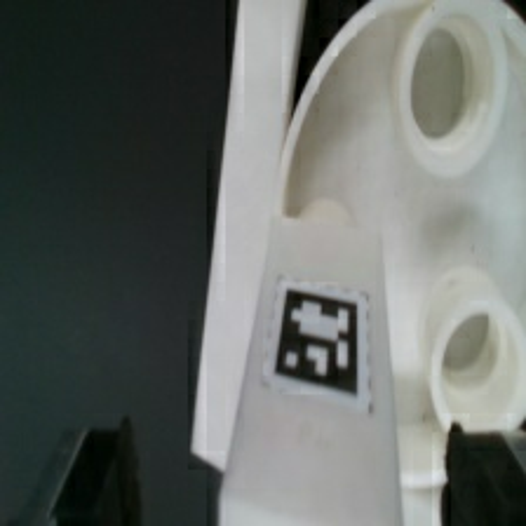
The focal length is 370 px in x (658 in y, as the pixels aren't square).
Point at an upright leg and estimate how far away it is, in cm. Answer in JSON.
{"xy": [271, 259], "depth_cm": 11.8}
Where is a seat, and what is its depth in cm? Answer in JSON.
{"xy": [470, 212], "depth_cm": 14.7}
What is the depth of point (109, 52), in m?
0.167
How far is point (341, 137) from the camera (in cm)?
15.1
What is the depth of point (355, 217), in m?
0.155
